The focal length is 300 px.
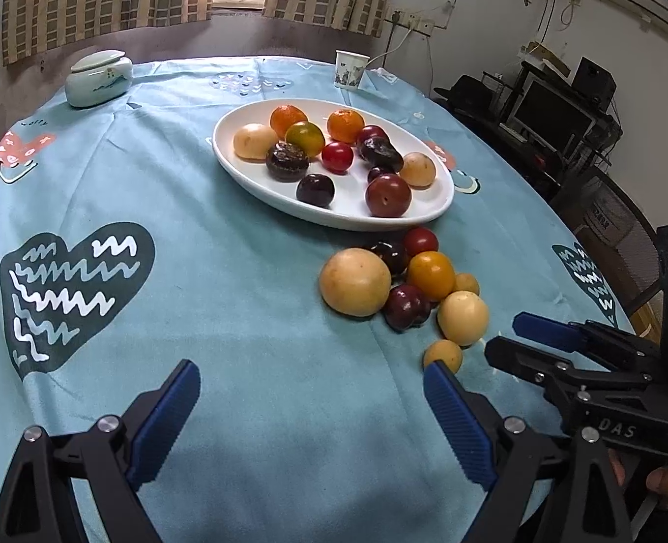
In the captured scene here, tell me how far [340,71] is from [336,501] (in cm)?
67.4

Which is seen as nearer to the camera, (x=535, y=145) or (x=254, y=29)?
(x=254, y=29)

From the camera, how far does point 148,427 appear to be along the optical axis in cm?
6.5

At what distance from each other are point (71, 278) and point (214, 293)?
0.371 feet

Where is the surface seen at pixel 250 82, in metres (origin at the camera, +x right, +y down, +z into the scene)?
(-0.150, -0.359, 0.476)

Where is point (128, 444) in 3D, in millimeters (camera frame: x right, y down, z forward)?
(-55, 47, 57)

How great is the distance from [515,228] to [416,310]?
250 millimetres

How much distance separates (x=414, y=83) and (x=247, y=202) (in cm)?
137.6

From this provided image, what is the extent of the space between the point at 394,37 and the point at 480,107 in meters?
0.49

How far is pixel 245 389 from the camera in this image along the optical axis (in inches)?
5.81

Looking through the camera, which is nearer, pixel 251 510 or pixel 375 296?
pixel 251 510

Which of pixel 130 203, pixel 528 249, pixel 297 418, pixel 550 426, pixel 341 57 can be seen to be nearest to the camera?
pixel 297 418

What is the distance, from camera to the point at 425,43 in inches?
42.10

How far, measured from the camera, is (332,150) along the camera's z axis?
11.19 inches

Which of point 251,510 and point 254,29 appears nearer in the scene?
point 251,510

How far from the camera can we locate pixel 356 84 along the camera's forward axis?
1.828ft

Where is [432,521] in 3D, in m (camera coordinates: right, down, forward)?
(0.056, 0.132, 0.113)

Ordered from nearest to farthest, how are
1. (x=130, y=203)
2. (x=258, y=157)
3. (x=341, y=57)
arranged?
(x=130, y=203) < (x=258, y=157) < (x=341, y=57)

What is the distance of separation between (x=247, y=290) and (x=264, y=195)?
7.2cm

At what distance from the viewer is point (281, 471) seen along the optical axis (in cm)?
12.3

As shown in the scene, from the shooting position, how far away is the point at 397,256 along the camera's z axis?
212 mm

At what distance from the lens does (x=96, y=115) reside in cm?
30.7

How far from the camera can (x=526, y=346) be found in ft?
0.44
